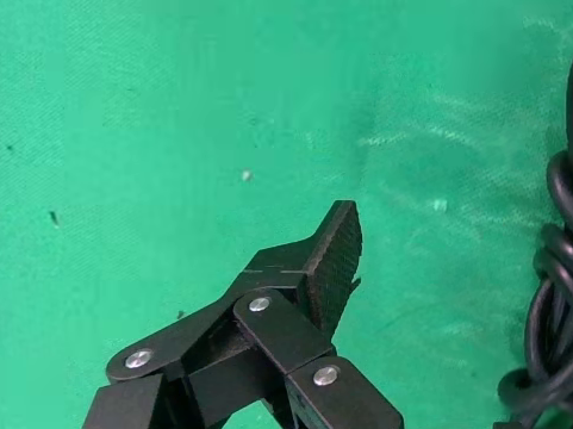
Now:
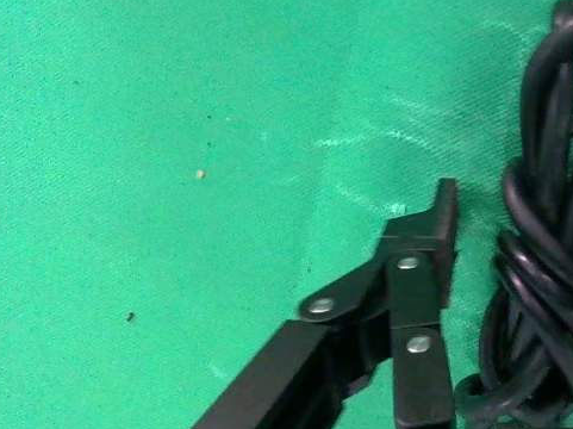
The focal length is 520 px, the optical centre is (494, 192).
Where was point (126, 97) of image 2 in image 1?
[175, 101]
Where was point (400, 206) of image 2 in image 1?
[442, 203]
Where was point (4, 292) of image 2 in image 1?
[60, 292]
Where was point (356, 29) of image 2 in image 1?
[398, 29]
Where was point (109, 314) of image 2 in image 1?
[157, 313]
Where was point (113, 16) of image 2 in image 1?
[164, 24]
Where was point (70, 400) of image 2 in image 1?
hidden
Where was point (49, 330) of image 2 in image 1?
[101, 329]
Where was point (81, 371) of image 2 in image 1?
hidden
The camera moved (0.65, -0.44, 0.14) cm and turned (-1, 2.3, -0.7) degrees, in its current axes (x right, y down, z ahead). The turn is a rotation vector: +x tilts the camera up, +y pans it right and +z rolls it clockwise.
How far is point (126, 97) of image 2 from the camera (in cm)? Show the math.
In image 1: (175, 101)
Lens distortion: small
Corrected for the turn = (175, 101) rotated by (1, -2.3, 0.7) degrees = (146, 85)
Parallax in x = 146 - 126 = 20 px
Pixels from centre = 146 - 494 = -348 px
Depth = (focal length · move right - pixels from centre · move ahead) / parallax = (520 · 0.65 - (-348) · 0.14) / 20 = (338 - (-48.72)) / 20 = 386.72 / 20 = 19.3 cm
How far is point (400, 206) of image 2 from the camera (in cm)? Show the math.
In image 1: (442, 203)
Lens distortion: small
Corrected for the turn = (442, 203) rotated by (1, -2.3, 0.7) degrees = (421, 193)
Parallax in x = 421 - 400 = 21 px
Pixels from centre = 421 - 494 = -73 px
Depth = (focal length · move right - pixels from centre · move ahead) / parallax = (520 · 0.65 - (-73) · 0.14) / 21 = (338 - (-10.22)) / 21 = 348.22 / 21 = 16.6 cm
